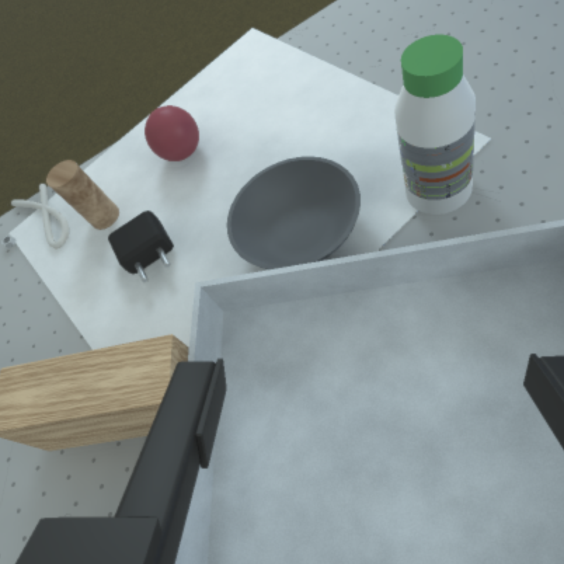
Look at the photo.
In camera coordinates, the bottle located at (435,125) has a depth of 10.1 inches.
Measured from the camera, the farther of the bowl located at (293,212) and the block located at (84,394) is the bowl.
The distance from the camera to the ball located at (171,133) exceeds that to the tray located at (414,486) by 5.9 inches.
